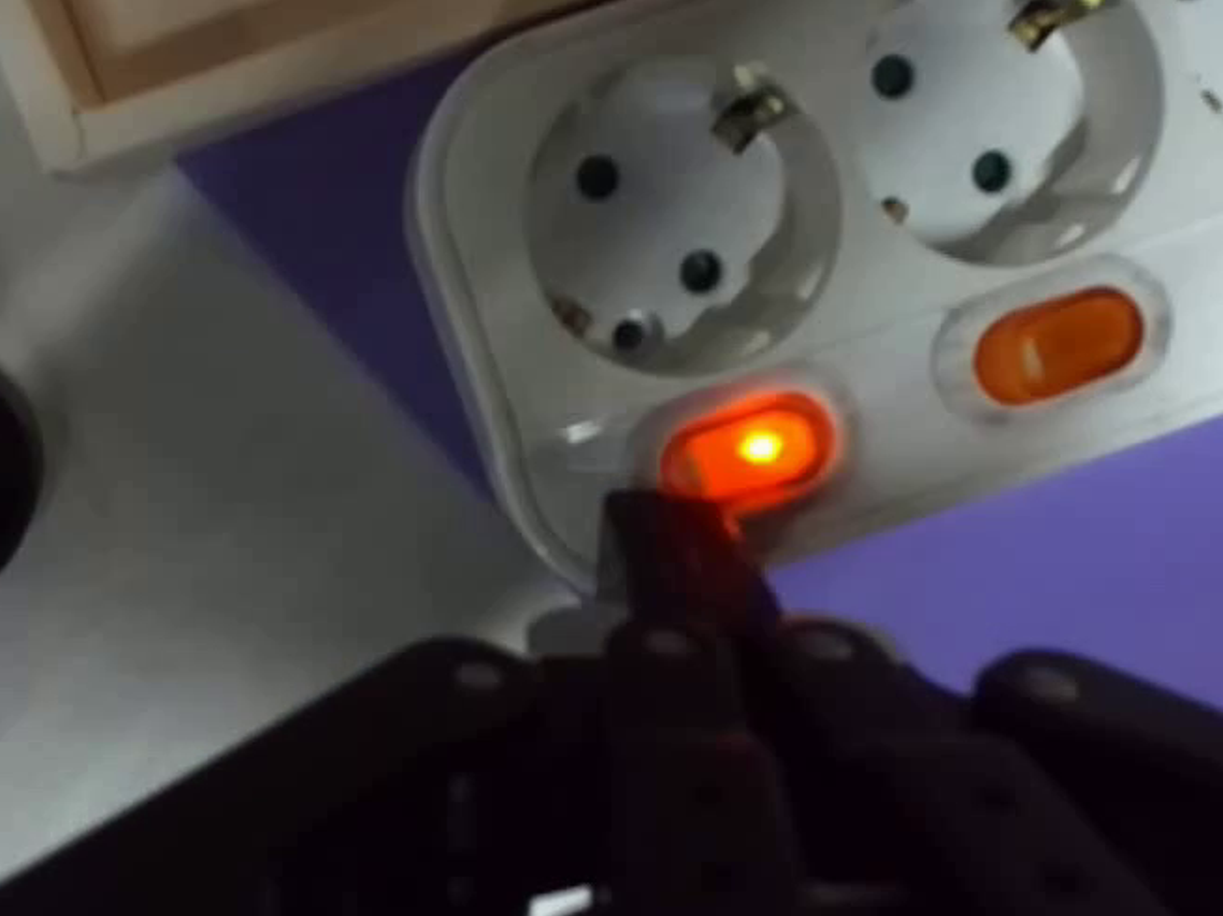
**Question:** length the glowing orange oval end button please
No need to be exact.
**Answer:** About 2 centimeters

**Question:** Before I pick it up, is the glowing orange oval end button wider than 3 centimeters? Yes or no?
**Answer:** No

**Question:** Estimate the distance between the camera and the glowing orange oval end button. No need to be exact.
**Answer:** About 17 centimeters

